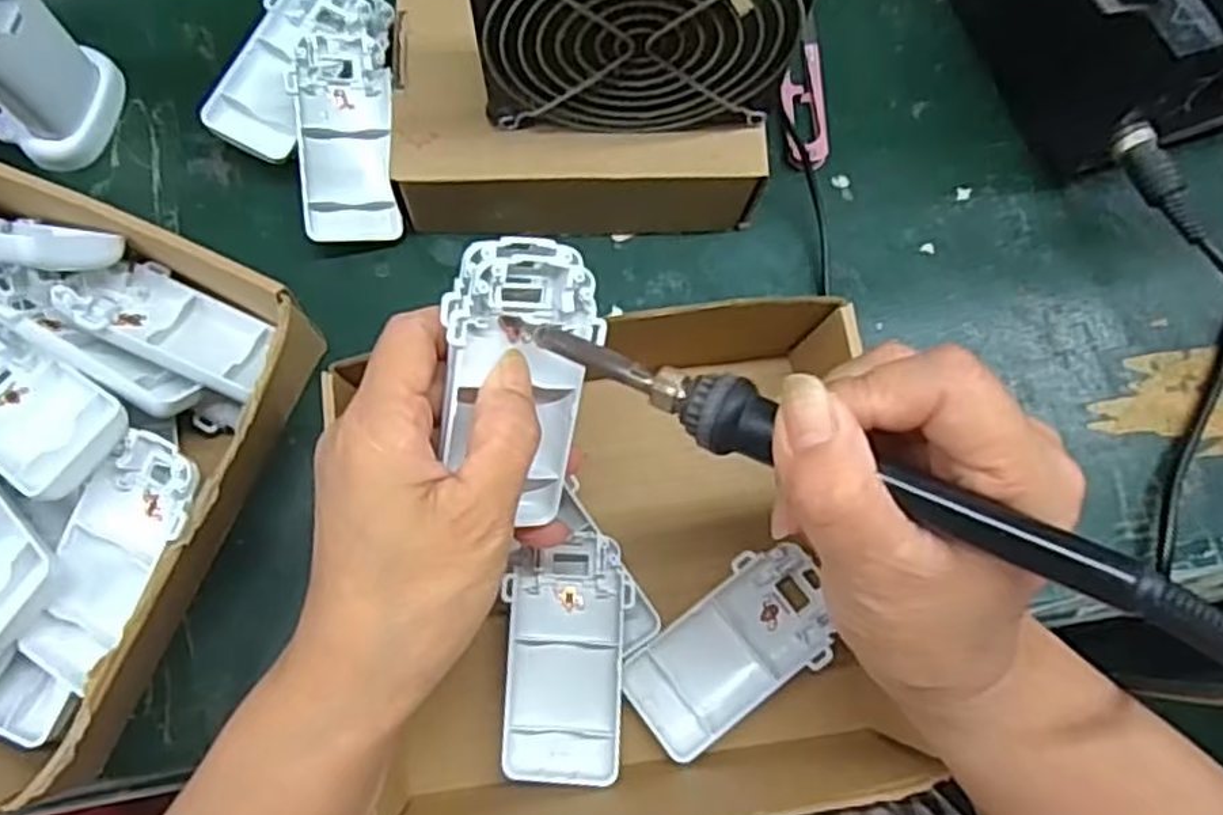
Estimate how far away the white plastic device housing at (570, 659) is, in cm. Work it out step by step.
Opposite edges: (570, 533), (558, 786)
True size ≈ 10.1 cm
Size in the image = √((570 − 558)² + (786 − 533)²) = 253 px
Focal length ≈ 870 px
Depth = focal length × true size / size in the image = 870 × 10.1 / 253 = 34.7 cm
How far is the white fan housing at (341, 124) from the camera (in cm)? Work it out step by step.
Opposite edges: (338, 33), (354, 243)
True size ≈ 10.0 cm
Size in the image = √((354 − 338)² + (243 − 33)²) = 211 px
Depth = focal length × true size / size in the image = 870 × 10.0 / 211 = 41.2 cm
